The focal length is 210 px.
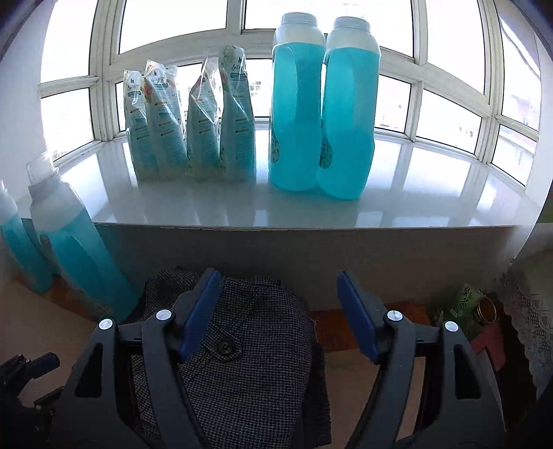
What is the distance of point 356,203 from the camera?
0.291 metres

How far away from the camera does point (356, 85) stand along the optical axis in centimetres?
20.6

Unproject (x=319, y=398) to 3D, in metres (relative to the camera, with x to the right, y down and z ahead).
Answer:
(0.042, 0.179, 0.153)

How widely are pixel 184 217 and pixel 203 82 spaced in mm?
211

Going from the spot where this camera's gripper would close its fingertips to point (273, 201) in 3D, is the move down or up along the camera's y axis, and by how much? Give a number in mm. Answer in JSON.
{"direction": "up", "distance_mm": 60}

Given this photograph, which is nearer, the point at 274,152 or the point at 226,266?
the point at 226,266

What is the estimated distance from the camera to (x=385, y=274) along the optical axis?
279mm

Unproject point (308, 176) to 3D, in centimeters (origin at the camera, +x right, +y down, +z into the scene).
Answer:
(4.6, -6.3, 30.5)

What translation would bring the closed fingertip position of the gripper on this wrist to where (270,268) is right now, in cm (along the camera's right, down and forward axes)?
(-0.9, 2.6, 13.5)

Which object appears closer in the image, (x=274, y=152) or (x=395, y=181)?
(x=274, y=152)

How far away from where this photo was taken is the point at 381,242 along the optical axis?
0.247m

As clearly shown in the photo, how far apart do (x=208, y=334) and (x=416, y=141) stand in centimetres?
119.9

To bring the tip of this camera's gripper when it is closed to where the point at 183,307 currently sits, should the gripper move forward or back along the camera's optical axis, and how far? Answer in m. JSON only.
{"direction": "back", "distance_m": 0.052}

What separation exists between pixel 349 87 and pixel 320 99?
45 mm

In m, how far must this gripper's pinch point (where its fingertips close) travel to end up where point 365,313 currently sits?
0.064

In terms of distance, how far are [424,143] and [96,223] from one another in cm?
131.9

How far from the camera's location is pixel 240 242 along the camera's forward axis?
0.244 m

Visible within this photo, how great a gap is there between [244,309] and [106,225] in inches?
8.87

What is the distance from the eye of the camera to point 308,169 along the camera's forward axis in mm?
298

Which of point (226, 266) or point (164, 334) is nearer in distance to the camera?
point (164, 334)

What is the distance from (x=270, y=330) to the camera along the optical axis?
0.191 meters

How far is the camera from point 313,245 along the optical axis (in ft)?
0.810

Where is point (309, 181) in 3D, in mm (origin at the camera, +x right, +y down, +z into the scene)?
(49, -56, 310)

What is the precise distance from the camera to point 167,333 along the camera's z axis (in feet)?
0.207

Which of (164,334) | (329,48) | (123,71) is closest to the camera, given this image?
(164,334)

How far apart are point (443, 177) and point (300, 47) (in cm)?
51.4

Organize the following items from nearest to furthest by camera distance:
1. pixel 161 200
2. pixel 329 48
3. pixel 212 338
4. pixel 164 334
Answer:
pixel 164 334 → pixel 212 338 → pixel 329 48 → pixel 161 200
